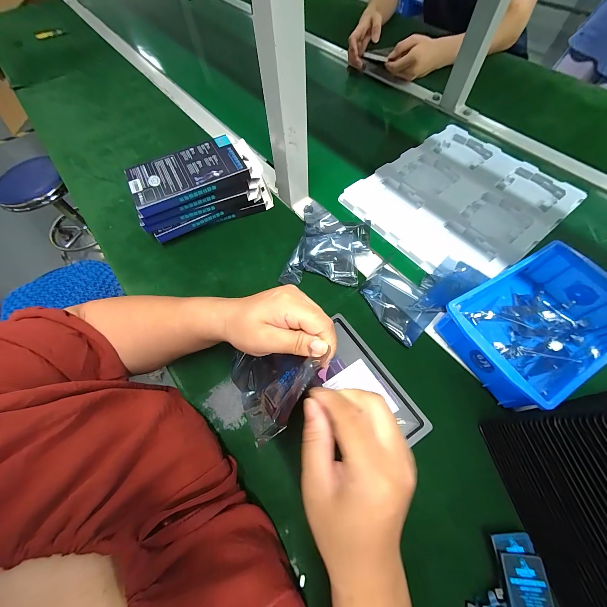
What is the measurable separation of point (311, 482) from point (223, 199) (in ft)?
1.27

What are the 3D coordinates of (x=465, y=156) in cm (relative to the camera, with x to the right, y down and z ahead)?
(31.6, -28.6, 50.7)

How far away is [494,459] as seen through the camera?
0.909 ft

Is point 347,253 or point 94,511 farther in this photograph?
point 347,253

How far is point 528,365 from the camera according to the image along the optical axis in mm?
318

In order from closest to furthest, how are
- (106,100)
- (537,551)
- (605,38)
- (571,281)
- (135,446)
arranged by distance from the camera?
(135,446), (537,551), (571,281), (106,100), (605,38)

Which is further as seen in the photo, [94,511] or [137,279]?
[137,279]

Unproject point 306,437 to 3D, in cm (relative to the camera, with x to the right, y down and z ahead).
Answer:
(0.2, 9.3, 18.1)

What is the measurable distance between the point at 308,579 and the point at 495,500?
19.9cm

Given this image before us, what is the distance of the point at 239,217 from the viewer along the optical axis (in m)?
0.46

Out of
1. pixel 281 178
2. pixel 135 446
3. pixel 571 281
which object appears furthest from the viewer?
pixel 281 178

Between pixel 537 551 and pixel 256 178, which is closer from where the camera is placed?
pixel 537 551

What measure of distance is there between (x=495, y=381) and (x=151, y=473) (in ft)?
1.13

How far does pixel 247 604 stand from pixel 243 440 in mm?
132

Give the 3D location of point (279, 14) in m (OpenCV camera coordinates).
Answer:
(-0.023, -0.284, 0.256)

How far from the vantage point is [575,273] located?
0.34 meters

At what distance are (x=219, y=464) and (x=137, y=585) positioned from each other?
9.2 cm

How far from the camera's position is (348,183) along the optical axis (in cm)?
47.4

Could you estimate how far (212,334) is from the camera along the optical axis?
0.804ft

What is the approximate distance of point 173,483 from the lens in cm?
20.7

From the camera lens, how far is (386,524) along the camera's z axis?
0.478 feet

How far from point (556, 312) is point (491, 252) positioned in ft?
0.38

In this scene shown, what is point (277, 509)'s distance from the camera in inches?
10.37
